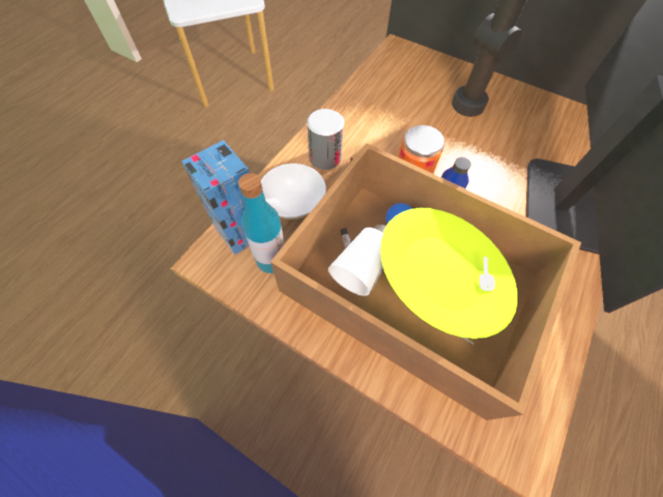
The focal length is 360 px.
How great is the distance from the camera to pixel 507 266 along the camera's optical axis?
1.955ft

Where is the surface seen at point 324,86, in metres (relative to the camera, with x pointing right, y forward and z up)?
(-0.040, 2.083, 0.951)

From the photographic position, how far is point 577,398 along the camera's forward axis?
1283 mm

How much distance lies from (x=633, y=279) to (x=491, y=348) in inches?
8.89

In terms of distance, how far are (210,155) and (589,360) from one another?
152.5 cm

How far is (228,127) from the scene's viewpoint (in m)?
1.905

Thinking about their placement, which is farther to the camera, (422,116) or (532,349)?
(422,116)

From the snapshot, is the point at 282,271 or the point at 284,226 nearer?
the point at 282,271

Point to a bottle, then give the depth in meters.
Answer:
(260, 223), 0.533 meters

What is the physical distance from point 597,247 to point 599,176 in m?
0.145

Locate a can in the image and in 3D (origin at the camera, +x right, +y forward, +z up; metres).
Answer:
(325,139), at (-0.011, 0.709, 0.218)

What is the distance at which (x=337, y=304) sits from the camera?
527 mm

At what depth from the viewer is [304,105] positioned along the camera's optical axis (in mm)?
2003

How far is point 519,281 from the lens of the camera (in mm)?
668

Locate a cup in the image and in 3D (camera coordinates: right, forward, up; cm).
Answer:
(358, 263), at (4.1, 52.4, -2.2)

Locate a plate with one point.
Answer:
[448, 272]

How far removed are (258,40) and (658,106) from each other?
2.303m

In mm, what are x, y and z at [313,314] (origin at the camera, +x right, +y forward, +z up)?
(-32, 633, -117)

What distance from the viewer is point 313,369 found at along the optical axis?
51.73 inches

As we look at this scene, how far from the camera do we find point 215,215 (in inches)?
22.47

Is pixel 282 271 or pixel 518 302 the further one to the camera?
pixel 518 302
